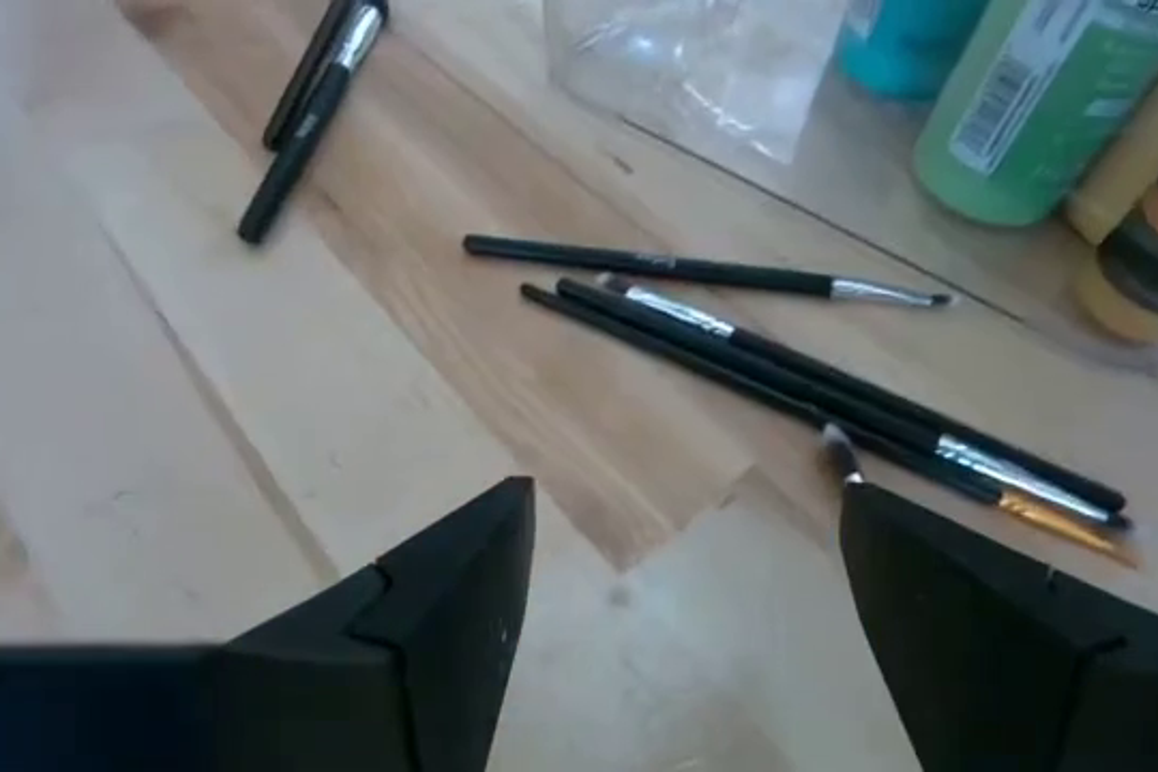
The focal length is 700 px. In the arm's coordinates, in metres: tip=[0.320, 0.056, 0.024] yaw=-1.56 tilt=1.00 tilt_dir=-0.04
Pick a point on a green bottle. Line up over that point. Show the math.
Green bottle: at (1064, 61)
Going straight down, the gripper lands at: (658, 604)
Offset right in the picture ≈ 0.104 m
Offset up in the picture ≈ 0.129 m
Picture right, in the arm's axes = (cos(yaw), sin(yaw)) = (cos(-1.56), sin(-1.56)) = (0.011, -1.000)
Picture up, in the arm's axes = (-sin(yaw), cos(yaw)) = (1.000, 0.011)
Move = offset right · picture right + offset up · picture up = 0.104 · (0.011, -1.000) + 0.129 · (1.000, 0.011) = (0.130, -0.103) m
New position = tip + move = (0.320, 0.056) + (0.130, -0.103) = (0.450, -0.047) m
Length of the move = √(0.130² + (-0.103)²) = 0.166 m
Already lined up (within 0.02 m)? 0.166 ≥ 0.02, so no
